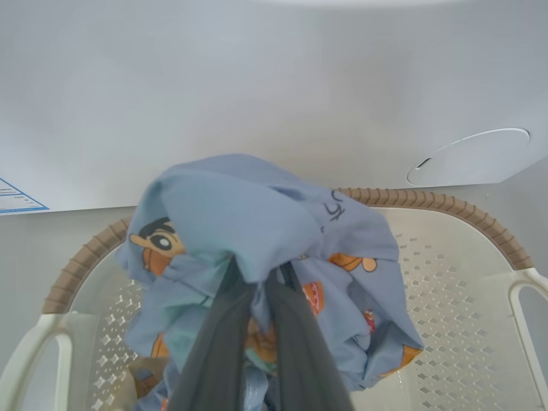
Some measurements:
what's the real distance pixel [145, 73] to pixel [38, 123]
Report lengths in centimeters. Digits only.
7.4
Tell me how far it is between pixel [491, 275] and pixel [83, 232]. Report lengths in centimeters. Digits only.
34.6
What's the depth to pixel [38, 123] in centimeters? Digits only.
15.1
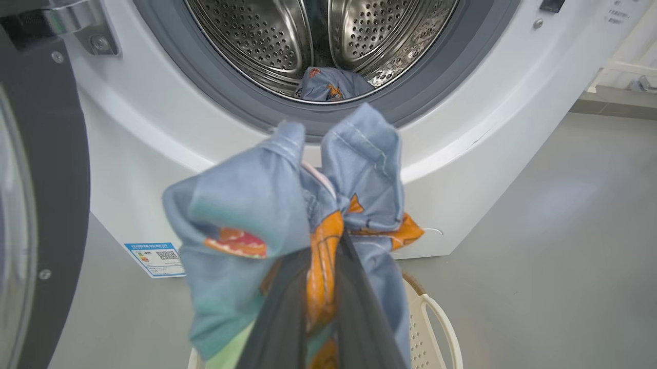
what's the real distance pixel [110, 109] to the washing machine at [462, 128]
Report lengths in centimeters. Digits only.
36.2
Tell me how far it is between pixel [472, 231] and pixel [254, 127]. Report lengths in centimeters. Digits only.
54.0
What's the depth to the washing machine at [462, 128] in centimeters? Digits only.
30.0
